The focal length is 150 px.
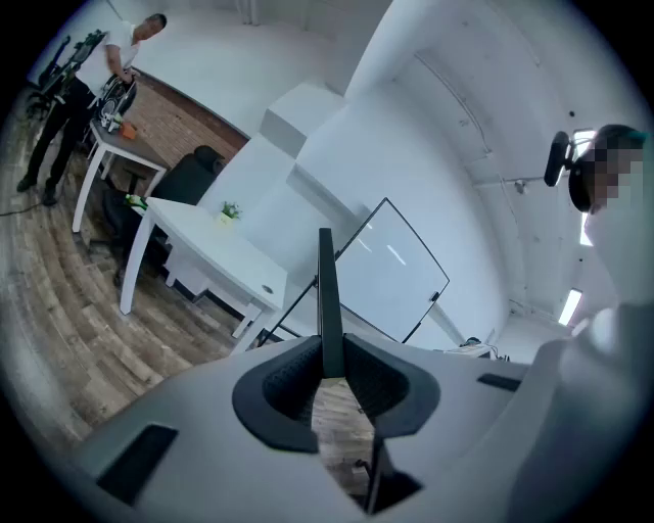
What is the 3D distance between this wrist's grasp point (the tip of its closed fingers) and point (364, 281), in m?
1.15

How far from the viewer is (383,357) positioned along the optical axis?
68 millimetres

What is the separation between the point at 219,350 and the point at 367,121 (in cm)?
232.0

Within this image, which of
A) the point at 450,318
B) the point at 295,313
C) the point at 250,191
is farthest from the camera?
the point at 450,318

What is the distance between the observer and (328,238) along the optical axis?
154 mm

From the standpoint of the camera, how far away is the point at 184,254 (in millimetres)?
521

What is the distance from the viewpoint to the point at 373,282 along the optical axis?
123.7 cm

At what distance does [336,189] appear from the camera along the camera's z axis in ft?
3.91

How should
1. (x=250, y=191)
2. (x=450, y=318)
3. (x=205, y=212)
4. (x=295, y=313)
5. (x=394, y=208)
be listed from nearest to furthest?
1. (x=205, y=212)
2. (x=250, y=191)
3. (x=394, y=208)
4. (x=295, y=313)
5. (x=450, y=318)

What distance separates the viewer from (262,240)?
1285 mm

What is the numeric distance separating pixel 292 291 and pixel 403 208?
130.6 cm

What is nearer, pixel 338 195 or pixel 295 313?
pixel 338 195

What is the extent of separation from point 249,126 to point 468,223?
104.32 inches

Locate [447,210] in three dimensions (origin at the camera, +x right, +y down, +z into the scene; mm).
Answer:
(1355, -568, 1478)

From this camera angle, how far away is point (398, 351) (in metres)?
0.07

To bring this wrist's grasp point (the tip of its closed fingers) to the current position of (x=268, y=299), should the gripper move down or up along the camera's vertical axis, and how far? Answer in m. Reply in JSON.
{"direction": "down", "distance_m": 0.115}

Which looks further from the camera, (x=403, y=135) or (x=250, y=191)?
(x=403, y=135)

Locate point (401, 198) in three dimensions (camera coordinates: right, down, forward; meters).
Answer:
(0.682, -0.584, 1.329)

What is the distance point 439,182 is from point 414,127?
67.5 cm

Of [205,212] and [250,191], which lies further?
[250,191]

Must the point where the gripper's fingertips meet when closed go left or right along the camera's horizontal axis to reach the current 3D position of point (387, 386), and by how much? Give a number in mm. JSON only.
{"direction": "right", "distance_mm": 20}

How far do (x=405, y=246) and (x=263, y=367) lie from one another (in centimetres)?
137.5

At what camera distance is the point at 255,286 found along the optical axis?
63.8 centimetres

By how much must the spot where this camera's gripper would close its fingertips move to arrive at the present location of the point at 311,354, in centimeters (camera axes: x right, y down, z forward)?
(-1.9, 0.6, -2.2)

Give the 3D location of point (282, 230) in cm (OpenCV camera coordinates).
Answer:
(-40.4, -26.2, 130.5)

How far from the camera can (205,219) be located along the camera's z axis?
78.6 centimetres

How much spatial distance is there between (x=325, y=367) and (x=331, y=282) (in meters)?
0.06
